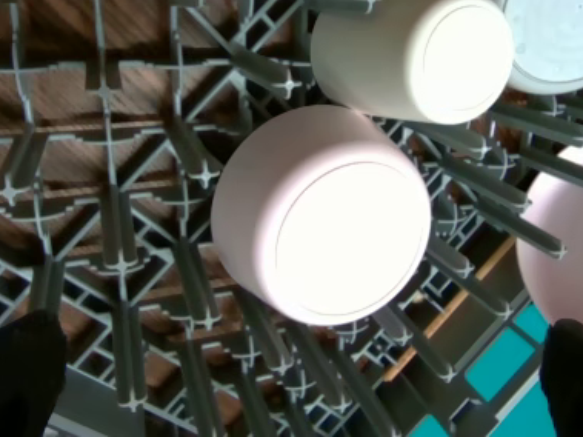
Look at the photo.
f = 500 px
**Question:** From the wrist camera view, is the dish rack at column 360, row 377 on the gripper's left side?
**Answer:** no

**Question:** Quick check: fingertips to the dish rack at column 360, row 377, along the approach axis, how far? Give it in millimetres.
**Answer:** 180 millimetres

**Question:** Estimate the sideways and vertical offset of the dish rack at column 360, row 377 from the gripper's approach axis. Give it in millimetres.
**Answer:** 39 millimetres right, 222 millimetres down

